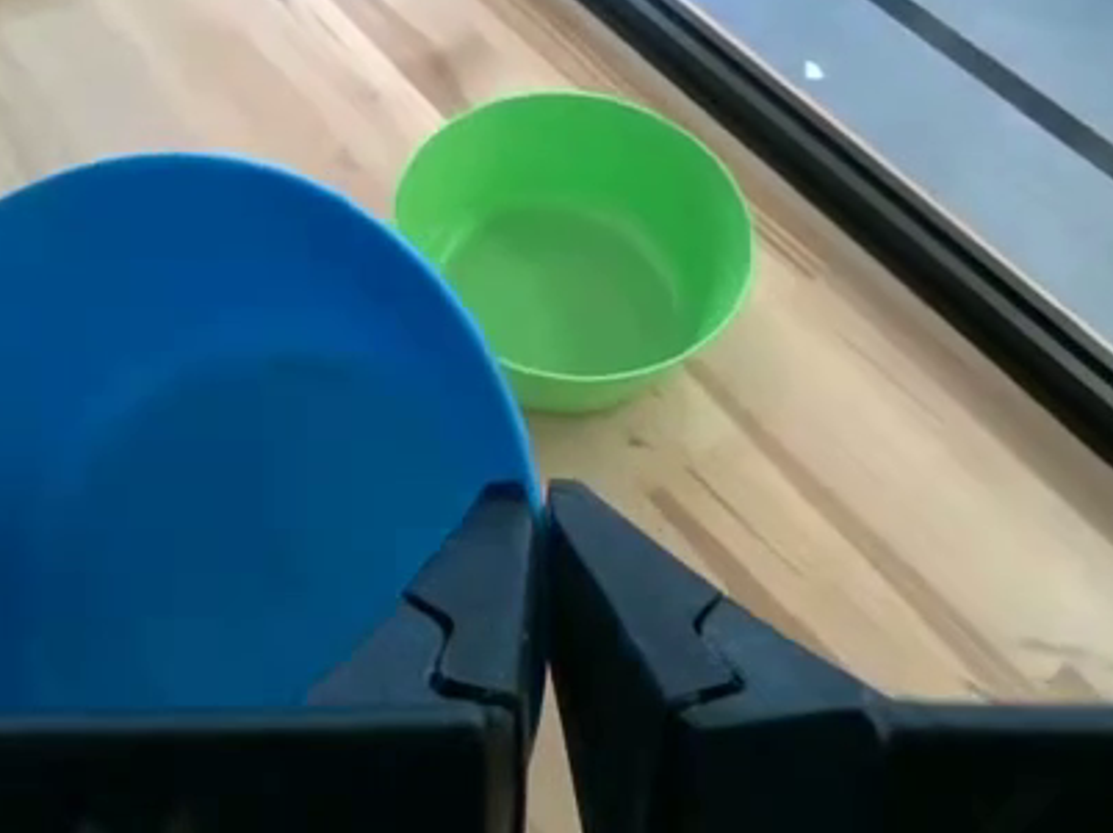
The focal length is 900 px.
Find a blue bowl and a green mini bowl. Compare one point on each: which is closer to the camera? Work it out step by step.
Blue bowl: at (173, 366), depth ≈ 14.9 cm
Green mini bowl: at (571, 208), depth ≈ 34.6 cm
Compare the depths: 14.9 < 34.6
Closer to the camera: blue bowl
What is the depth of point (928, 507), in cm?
29.2
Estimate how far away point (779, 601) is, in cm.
27.6
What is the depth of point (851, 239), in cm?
34.9
